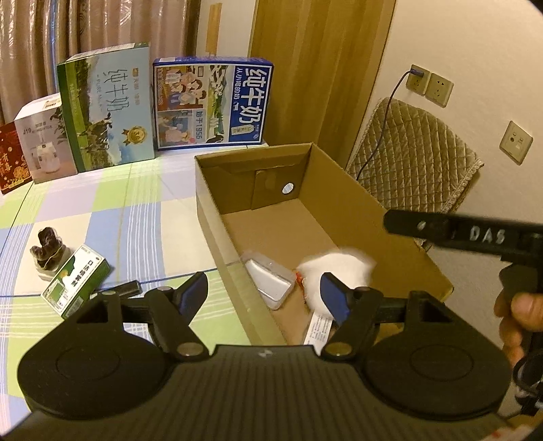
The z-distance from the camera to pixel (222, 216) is 0.45 meters.
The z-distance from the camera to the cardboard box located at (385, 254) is 0.33 meters.
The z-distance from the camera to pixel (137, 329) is 0.27 meters.
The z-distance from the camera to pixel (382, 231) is 0.33 meters.
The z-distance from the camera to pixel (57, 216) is 0.38 meters.
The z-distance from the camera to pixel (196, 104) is 0.53 meters.
